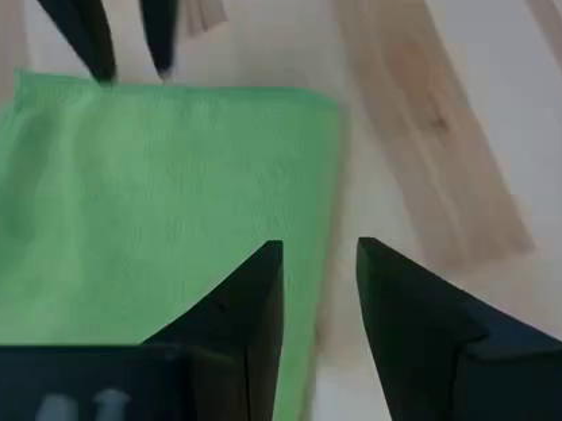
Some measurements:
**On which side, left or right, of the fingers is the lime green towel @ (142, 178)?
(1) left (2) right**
(1)

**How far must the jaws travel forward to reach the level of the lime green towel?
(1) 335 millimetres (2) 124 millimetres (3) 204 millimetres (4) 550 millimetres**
(2)

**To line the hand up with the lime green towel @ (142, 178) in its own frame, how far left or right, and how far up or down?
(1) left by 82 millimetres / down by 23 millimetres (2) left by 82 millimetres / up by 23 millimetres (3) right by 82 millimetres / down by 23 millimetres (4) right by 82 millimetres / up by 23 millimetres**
(1)

